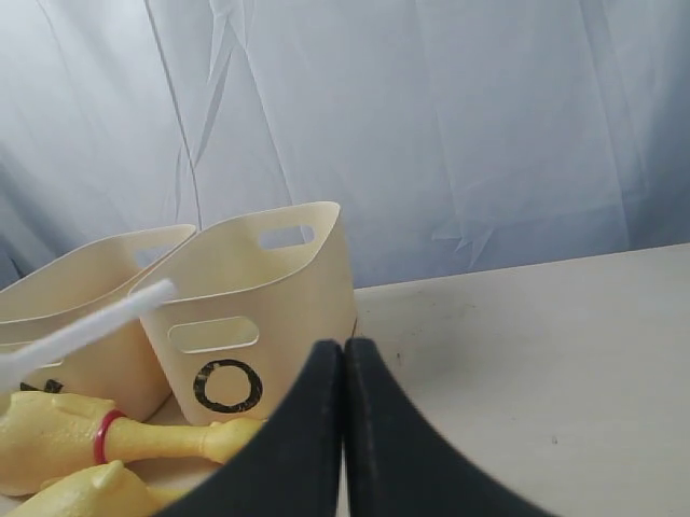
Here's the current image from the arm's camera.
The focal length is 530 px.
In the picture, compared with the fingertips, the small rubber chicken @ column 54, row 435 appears lower.
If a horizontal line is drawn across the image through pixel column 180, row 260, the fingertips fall below it.
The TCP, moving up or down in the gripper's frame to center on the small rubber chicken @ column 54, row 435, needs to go 9.4 in down.
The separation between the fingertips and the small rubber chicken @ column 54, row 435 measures 16.7 in.
